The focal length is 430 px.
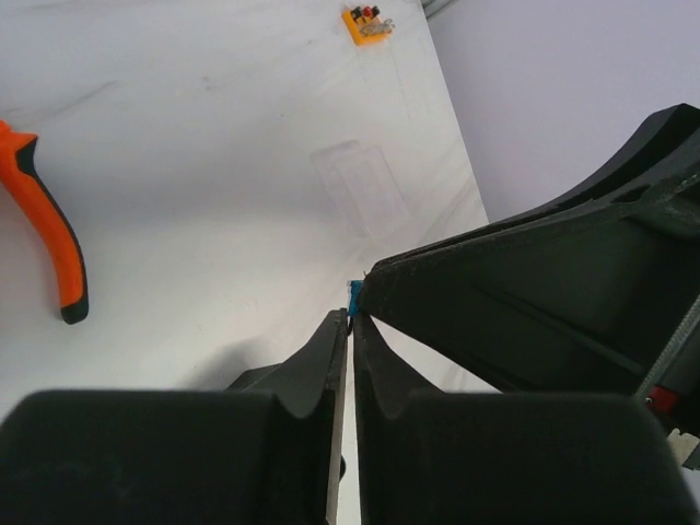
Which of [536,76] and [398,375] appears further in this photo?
[536,76]

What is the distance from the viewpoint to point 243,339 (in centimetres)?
27.8

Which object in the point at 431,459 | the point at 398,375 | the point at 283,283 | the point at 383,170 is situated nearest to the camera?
the point at 431,459

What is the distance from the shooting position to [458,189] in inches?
24.62

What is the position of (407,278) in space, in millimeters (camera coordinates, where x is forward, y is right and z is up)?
(130, 17, -4)

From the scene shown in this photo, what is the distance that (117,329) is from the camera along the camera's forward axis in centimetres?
22.1

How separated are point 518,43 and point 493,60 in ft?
0.142

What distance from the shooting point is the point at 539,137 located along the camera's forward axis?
66.0 cm

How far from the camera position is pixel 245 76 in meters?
0.346

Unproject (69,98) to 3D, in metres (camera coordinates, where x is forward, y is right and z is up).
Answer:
(0.234, -0.155, 0.091)

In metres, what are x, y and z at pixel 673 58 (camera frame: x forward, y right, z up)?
(0.571, 0.436, 0.278)

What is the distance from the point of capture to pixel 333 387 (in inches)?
3.55

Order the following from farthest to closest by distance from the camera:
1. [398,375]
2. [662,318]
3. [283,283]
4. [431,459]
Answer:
[283,283], [662,318], [398,375], [431,459]

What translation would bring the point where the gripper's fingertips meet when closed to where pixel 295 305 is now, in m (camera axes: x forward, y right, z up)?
(0.172, -0.034, -0.013)

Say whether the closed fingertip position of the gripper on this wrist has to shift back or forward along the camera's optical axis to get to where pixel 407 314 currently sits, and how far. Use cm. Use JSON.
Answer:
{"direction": "back", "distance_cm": 1.9}

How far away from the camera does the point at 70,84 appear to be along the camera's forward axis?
23.6 centimetres

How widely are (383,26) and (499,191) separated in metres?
0.310

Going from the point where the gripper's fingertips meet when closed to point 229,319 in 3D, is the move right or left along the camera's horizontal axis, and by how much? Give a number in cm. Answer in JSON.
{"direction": "left", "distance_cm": 7.1}

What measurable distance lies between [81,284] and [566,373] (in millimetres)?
204

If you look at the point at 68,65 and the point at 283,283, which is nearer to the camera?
the point at 68,65

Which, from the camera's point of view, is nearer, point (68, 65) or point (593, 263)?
point (593, 263)

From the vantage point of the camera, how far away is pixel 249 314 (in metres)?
0.287

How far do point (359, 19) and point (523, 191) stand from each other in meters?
0.358

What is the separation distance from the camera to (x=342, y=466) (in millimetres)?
275

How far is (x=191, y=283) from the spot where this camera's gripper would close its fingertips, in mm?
143

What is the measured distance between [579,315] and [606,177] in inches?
1.96

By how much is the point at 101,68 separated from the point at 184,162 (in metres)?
0.069
